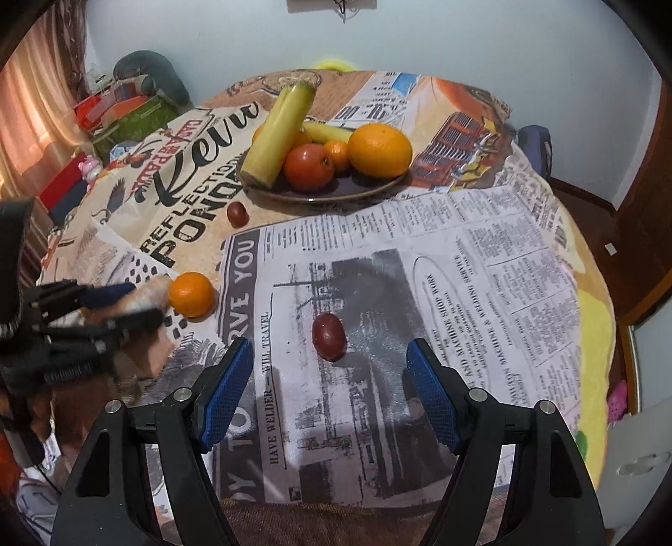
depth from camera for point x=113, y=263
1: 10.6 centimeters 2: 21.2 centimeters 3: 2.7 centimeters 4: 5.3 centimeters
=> 2
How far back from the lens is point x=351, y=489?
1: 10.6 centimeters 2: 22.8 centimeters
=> 1
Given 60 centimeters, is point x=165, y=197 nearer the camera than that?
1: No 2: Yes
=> 2
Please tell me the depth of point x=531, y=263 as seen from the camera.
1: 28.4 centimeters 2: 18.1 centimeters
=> 2
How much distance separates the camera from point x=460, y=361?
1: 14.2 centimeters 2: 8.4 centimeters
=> 1
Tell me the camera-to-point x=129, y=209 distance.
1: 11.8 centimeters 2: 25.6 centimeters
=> 2
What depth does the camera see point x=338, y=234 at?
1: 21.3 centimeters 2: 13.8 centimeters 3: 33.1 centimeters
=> 1
